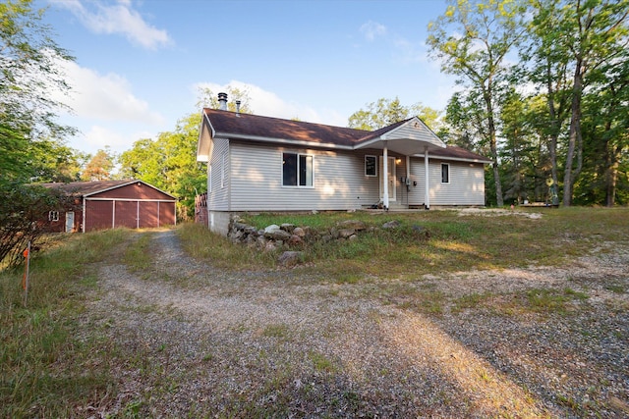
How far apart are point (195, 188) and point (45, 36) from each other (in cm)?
1773

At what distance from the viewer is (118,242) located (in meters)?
11.5

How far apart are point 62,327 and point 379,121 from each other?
36.3m

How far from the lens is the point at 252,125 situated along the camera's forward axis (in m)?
11.5

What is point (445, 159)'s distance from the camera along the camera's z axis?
1502cm

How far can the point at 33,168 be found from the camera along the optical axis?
341 inches

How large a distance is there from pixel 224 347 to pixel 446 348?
2.27 metres

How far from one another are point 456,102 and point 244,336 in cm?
2669

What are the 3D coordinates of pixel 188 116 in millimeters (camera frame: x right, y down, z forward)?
(-13804, -10205, 29203)

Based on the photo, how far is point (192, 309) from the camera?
3.91 metres

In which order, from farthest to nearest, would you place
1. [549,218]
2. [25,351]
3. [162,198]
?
[162,198], [549,218], [25,351]

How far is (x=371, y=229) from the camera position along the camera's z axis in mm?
8102

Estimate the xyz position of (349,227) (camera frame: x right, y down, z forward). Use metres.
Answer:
(1.03, 0.52, 7.92)

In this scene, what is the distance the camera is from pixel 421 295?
417 cm

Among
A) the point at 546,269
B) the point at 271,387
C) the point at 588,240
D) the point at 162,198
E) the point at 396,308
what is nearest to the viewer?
the point at 271,387

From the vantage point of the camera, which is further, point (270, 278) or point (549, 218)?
point (549, 218)

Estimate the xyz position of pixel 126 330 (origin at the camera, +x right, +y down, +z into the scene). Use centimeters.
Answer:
(-230, 148, 326)

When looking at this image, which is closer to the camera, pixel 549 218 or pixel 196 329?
pixel 196 329

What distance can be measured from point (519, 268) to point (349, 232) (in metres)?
3.98

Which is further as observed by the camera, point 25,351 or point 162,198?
point 162,198

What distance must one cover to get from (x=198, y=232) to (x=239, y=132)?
18.2ft

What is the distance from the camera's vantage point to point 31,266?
6004 millimetres

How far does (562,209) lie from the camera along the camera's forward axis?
40.8 ft
